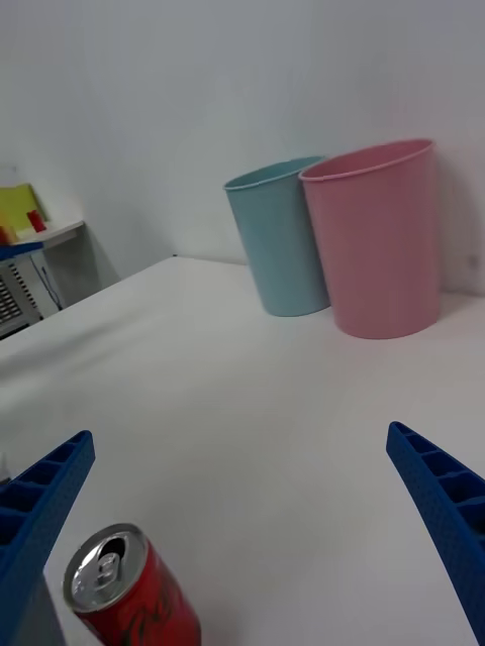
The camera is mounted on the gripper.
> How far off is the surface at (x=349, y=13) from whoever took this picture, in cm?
50.5
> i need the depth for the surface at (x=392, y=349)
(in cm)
50.3
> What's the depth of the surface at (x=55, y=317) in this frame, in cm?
103.0
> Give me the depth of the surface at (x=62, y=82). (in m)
1.252
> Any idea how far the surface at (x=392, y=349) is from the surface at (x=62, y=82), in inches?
52.7
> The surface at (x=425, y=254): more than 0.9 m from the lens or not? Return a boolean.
False
